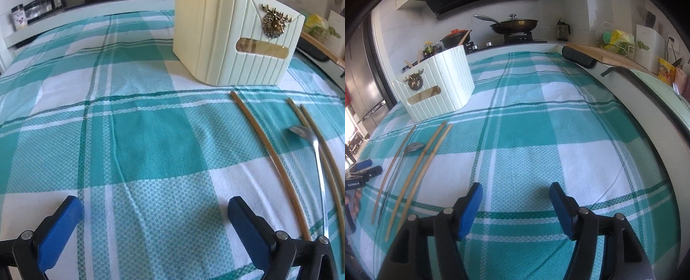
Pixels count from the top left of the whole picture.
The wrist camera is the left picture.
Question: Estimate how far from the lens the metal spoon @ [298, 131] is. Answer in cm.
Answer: 14.9

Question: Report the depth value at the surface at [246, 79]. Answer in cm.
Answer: 20.1

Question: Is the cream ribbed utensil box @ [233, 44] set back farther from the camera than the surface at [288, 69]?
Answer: no

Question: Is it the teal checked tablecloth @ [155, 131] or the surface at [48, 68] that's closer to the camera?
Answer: teal checked tablecloth @ [155, 131]

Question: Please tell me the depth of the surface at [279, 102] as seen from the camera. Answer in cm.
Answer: 19.7

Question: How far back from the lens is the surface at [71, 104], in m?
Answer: 0.162

